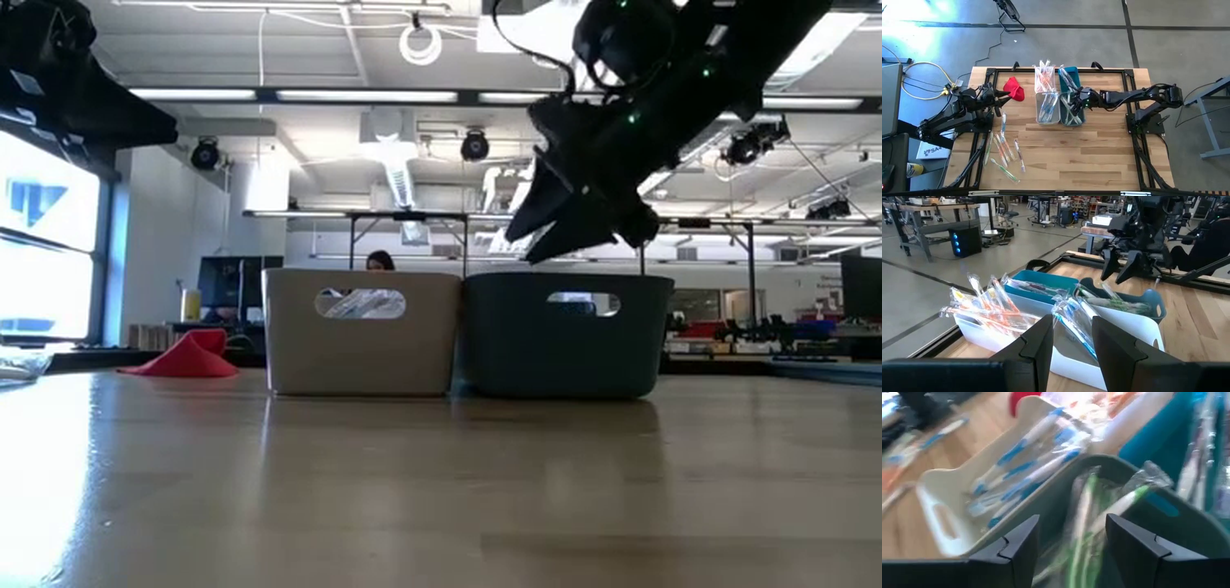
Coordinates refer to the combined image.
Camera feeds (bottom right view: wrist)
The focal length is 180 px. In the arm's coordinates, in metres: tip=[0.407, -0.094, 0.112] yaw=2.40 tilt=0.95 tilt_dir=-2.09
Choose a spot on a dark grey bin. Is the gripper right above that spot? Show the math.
Dark grey bin: at (1186, 534)
Where the gripper would land: (1093, 548)
Error right in the picture ≈ 0.078 m
Error up in the picture ≈ 0.002 m
Picture right, in the arm's axes = (cos(yaw), sin(yaw)) = (cos(2.40), sin(2.40)) = (-0.737, 0.675)
Picture up, in the arm's axes = (-sin(yaw), cos(yaw)) = (-0.675, -0.737)
Move = error right * picture right + error up * picture up = 0.078 * (-0.737, 0.675) + 0.002 * (-0.675, -0.737) = (-0.059, 0.051) m
Goal = tip + move = (0.407, -0.094) + (-0.059, 0.051) = (0.348, -0.043) m
Length of the move = sqrt((-0.059)^2 + 0.051^2) = 0.078 m
Lined up (within 0.02 m)? 0.078 >= 0.02, so no
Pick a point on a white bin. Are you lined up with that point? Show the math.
White bin: at (941, 509)
Where the gripper would land: (1093, 548)
Error right in the picture ≈ -0.180 m
Error up in the picture ≈ 0.052 m
Picture right, in the arm's axes = (cos(yaw), sin(yaw)) = (cos(2.40), sin(2.40)) = (-0.737, 0.675)
Picture up, in the arm's axes = (-sin(yaw), cos(yaw)) = (-0.675, -0.737)
Move = error right * picture right + error up * picture up = -0.180 * (-0.737, 0.675) + 0.052 * (-0.675, -0.737) = (0.098, -0.160) m
Goal = tip + move = (0.407, -0.094) + (0.098, -0.160) = (0.505, -0.254) m
Length of the move = sqrt(0.098^2 + (-0.160)^2) = 0.188 m
Lined up (within 0.02 m)? 0.188 >= 0.02, so no
